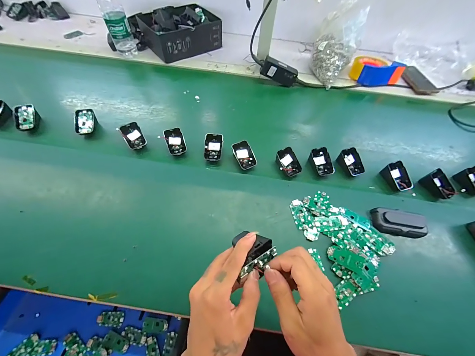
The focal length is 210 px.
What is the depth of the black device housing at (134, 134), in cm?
51.9
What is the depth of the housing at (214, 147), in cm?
51.1
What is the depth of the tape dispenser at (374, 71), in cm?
71.8
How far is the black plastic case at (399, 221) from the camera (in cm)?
44.0
